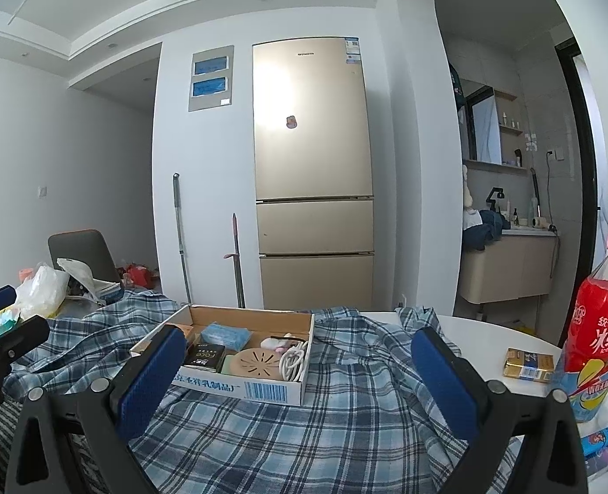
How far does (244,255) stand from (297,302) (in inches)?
25.88

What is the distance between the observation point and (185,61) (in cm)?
153.5

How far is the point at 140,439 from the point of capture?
189 mm

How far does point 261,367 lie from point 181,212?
1.678 m

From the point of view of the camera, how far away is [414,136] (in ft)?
3.988

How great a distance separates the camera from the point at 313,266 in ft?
3.977

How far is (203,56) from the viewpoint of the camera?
1.521 metres

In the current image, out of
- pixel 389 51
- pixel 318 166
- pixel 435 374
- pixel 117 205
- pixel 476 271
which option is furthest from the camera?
pixel 117 205

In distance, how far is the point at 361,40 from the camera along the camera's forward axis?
145.2cm

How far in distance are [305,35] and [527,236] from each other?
75.22 inches

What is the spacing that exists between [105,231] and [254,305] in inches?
86.62

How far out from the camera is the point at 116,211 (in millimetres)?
2709

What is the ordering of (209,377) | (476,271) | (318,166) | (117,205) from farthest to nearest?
(117,205), (476,271), (318,166), (209,377)

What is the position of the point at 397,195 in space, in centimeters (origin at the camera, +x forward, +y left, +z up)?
(159.6, -58.4, 32.0)

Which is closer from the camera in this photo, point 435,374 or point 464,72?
point 435,374

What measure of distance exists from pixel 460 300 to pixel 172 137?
231.9 cm

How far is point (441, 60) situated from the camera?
1.045 m

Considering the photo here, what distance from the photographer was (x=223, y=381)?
276 mm

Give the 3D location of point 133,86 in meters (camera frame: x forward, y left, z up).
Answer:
(2.242, 1.952, 1.871)

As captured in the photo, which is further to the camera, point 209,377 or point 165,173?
point 165,173

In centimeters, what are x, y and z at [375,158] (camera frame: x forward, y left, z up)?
(160.1, -45.1, 56.2)

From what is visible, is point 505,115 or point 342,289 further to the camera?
point 505,115

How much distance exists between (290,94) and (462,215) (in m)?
1.018
